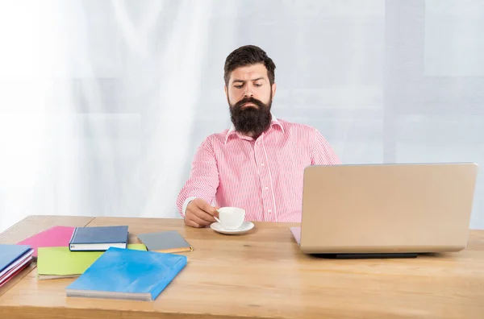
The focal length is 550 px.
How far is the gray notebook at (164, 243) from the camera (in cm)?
168.3
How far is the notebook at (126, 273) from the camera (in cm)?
137.1
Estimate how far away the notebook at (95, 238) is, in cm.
162.9
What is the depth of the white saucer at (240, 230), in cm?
180.5
